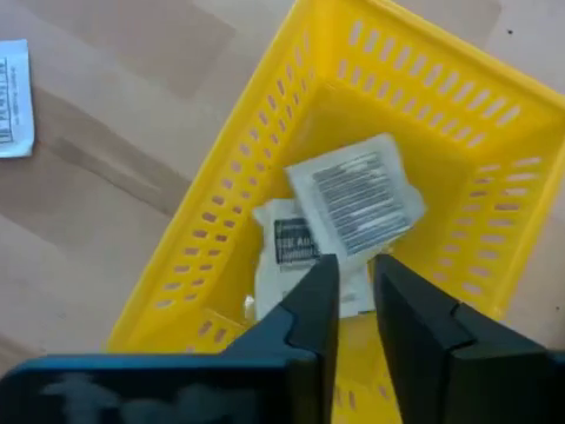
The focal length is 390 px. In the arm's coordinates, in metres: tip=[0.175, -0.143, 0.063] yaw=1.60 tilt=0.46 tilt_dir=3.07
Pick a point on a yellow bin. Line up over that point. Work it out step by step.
Yellow bin: at (365, 74)
Spot straight below the gripper: (345, 265)
Gap right in the picture ≈ 0.009 m
Gap up in the picture ≈ 0.085 m
Picture right, in the arm's axes = (cos(yaw), sin(yaw)) = (cos(1.60), sin(1.60)) = (-0.029, 1.000)
Picture up, in the arm's axes = (-sin(yaw), cos(yaw)) = (-1.000, -0.029)
Move = gap right · picture right + gap up · picture up = 0.009 · (-0.029, 1.000) + 0.085 · (-1.000, -0.029) = (-0.085, 0.007) m
New position = tip + move = (0.175, -0.143) + (-0.085, 0.007) = (0.090, -0.136) m
Distance to move = √((-0.085)² + 0.007²) = 0.085 m
Already lined up (within 0.02 m)? 0.085 ≥ 0.02, so no
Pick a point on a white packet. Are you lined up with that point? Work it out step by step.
White packet: at (361, 204)
Spot straight below the gripper: (345, 265)
Gap right in the picture ≈ 0.008 m
Gap up in the picture ≈ 0.027 m
Picture right, in the arm's axes = (cos(yaw), sin(yaw)) = (cos(1.60), sin(1.60)) = (-0.029, 1.000)
Picture up, in the arm's axes = (-sin(yaw), cos(yaw)) = (-1.000, -0.029)
Move = gap right · picture right + gap up · picture up = 0.008 · (-0.029, 1.000) + 0.027 · (-1.000, -0.029) = (-0.027, 0.007) m
New position = tip + move = (0.175, -0.143) + (-0.027, 0.007) = (0.148, -0.136) m
Distance to move = √((-0.027)² + 0.007²) = 0.028 m
Lined up (within 0.02 m)? 0.028 ≥ 0.02, so no
